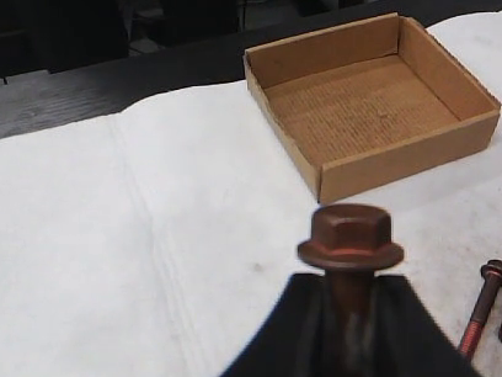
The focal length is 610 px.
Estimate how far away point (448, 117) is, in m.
0.513
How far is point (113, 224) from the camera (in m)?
0.417
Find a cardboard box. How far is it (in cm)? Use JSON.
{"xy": [402, 160], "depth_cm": 44.3}
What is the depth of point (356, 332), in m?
0.108
